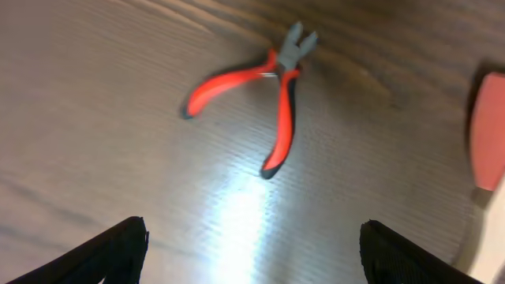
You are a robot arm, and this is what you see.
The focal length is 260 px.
Suppose a hand presses on the camera-view left side of the rounded orange-red blade and shoves it sideways; will the rounded orange-red blade go toward the gripper or away from the gripper? away from the gripper
Scanning the gripper right-to-left across the camera view, does it line up with the rounded orange-red blade after or before crossing where it is now? before
